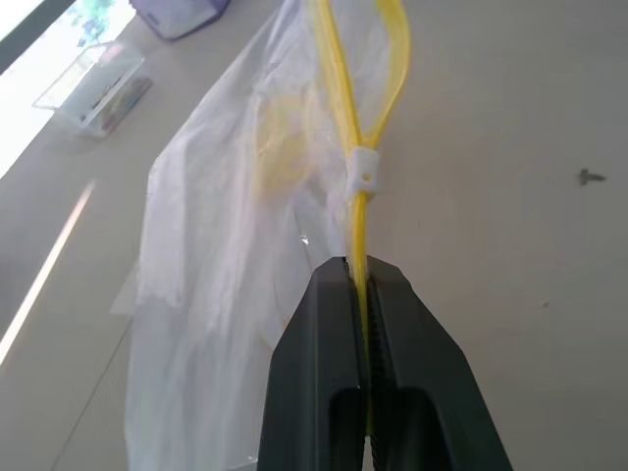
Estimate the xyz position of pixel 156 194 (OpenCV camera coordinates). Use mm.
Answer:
(-98, -27, 239)

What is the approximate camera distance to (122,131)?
0.385m

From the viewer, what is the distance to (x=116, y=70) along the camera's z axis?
42.5 cm

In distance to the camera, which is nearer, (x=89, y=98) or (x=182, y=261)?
(x=182, y=261)

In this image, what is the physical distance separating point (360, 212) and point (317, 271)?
0.054 ft

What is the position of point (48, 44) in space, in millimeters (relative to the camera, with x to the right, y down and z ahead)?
(-481, -353, 688)

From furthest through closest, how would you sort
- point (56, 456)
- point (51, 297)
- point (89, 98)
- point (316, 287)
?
1. point (89, 98)
2. point (51, 297)
3. point (56, 456)
4. point (316, 287)

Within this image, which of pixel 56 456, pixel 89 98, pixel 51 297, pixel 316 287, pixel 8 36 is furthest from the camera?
pixel 8 36

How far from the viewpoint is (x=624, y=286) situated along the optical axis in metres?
0.115

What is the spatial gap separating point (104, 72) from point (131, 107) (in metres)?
0.063

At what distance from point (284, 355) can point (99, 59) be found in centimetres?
48.5

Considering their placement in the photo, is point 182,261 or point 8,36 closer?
point 182,261

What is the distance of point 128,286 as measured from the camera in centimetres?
23.8

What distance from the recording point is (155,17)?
0.438 metres

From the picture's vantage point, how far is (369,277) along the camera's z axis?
3.14 inches

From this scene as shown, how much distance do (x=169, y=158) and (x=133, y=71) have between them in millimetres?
218

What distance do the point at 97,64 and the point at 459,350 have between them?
19.62 inches

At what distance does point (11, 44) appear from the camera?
25.19 inches

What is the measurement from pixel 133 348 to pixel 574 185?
218 millimetres

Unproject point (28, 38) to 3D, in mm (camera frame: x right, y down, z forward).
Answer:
(-492, -347, 656)

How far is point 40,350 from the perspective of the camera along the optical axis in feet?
0.813

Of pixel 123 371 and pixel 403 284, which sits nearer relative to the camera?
pixel 403 284

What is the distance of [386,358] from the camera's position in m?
0.063
